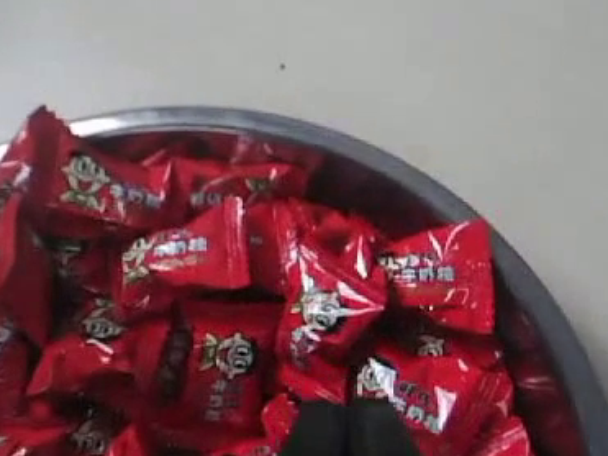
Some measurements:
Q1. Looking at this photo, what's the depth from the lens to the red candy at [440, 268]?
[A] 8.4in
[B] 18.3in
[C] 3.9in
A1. A

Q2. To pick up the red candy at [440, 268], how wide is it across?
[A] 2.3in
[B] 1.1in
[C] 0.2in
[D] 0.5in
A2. B

